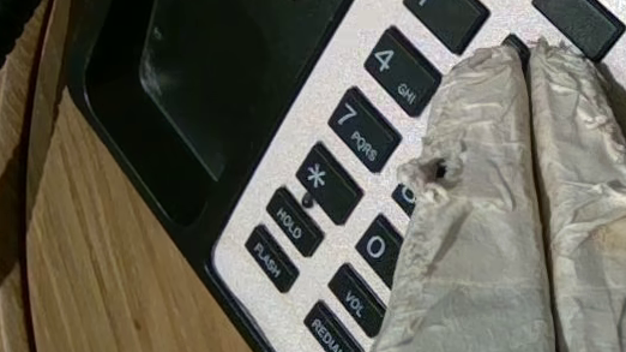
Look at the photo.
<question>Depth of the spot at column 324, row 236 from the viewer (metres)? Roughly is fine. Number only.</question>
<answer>0.16</answer>
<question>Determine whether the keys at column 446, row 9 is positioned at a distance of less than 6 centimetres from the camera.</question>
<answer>No</answer>
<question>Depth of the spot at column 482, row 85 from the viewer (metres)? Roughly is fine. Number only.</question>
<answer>0.11</answer>
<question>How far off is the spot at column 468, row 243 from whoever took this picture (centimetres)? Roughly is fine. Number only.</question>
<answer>9</answer>
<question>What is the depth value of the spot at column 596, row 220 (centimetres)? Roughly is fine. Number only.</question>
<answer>9</answer>
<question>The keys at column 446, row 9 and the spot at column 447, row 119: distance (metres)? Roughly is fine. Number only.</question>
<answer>0.04</answer>
